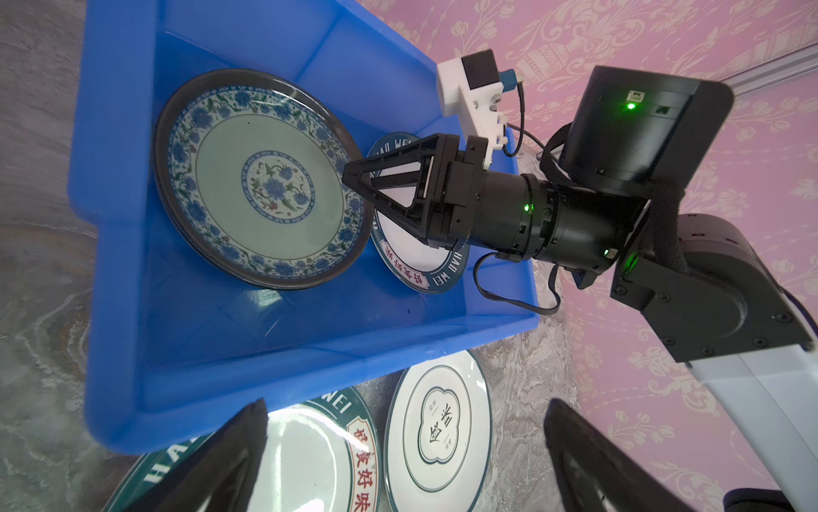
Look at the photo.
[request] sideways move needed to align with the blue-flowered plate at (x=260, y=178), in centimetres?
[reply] Left 10.5 cm.
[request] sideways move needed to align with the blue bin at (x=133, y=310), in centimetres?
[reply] Left 9.5 cm.
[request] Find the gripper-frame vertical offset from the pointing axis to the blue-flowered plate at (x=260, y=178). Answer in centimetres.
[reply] Up 3.8 cm.
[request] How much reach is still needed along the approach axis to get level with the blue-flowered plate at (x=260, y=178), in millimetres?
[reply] Around 152 mm.
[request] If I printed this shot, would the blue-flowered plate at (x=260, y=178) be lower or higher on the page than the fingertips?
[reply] Higher.
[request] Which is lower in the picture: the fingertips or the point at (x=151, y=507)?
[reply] The point at (x=151, y=507).
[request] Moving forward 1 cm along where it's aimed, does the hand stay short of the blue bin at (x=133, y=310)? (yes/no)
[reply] Yes.
